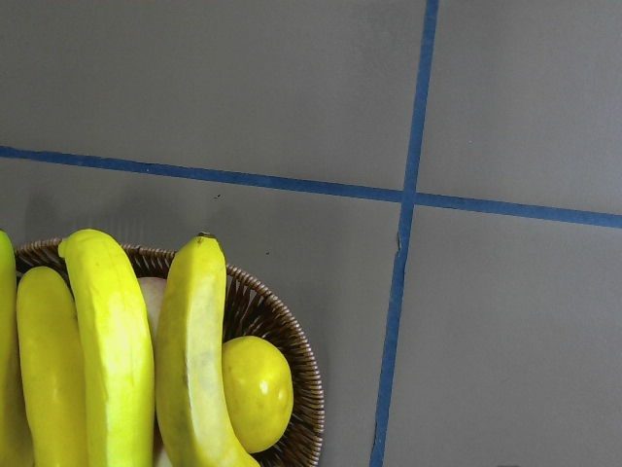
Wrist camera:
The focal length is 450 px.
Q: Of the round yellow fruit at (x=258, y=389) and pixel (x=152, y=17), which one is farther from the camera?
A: pixel (x=152, y=17)
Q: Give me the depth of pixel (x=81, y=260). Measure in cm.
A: about 28.5 cm
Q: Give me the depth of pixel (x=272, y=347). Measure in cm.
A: about 32.3 cm
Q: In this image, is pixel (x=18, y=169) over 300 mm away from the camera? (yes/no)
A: yes
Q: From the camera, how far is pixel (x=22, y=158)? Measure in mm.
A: about 405 mm
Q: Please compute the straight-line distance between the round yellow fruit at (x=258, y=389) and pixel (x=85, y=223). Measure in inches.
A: about 8.8 in
